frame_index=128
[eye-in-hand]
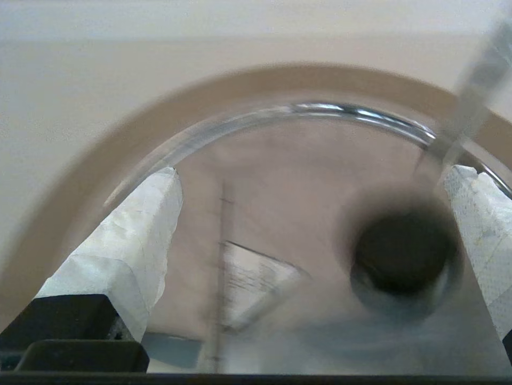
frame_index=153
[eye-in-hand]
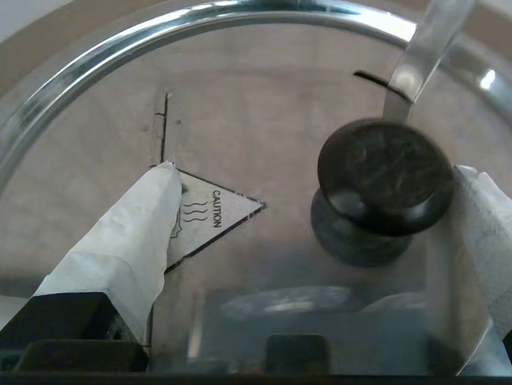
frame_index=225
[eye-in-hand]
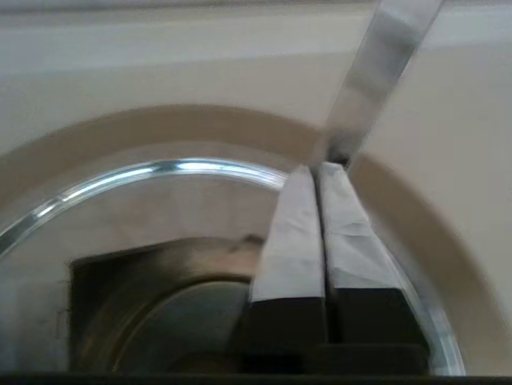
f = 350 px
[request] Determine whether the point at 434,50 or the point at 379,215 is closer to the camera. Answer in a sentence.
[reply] Of the two, the point at 434,50 and the point at 379,215, the one nearest the camera is the point at 379,215.
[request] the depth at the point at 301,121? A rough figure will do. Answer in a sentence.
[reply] The distance between the lens and the point at 301,121 is 217 millimetres.
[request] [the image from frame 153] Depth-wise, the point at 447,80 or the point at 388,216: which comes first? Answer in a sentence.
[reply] Comparing how far the point at 447,80 and the point at 388,216 are from the camera, the nearer is the point at 388,216.
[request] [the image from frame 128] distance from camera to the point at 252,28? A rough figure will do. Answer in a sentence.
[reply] The camera sees the point at 252,28 at a depth of 262 millimetres.
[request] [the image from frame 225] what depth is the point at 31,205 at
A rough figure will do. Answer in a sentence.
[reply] Measured from the camera, the point at 31,205 is 182 millimetres away.
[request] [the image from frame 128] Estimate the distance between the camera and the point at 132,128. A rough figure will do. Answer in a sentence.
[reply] The point at 132,128 is at a depth of 226 millimetres.
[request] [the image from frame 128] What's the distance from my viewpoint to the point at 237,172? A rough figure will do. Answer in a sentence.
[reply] The camera sees the point at 237,172 at a depth of 207 millimetres.
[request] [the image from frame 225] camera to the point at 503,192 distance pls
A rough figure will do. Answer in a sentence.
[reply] From the lens, the point at 503,192 is about 200 millimetres away.
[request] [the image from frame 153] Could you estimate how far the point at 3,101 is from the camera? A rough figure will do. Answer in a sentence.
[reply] The range from the camera to the point at 3,101 is 156 millimetres.
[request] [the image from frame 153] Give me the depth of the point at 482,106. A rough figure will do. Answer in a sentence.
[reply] The z-distance from the camera to the point at 482,106 is 151 millimetres.
